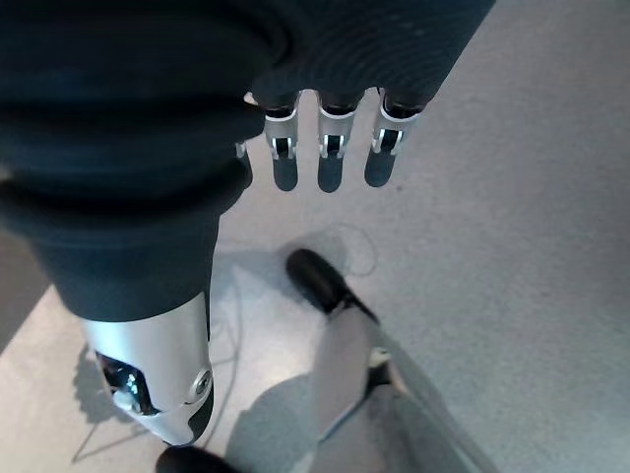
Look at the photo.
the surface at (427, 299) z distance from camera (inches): 21
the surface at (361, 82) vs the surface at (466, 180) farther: surface at (466, 180)
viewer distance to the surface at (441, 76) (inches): 4
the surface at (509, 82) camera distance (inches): 22
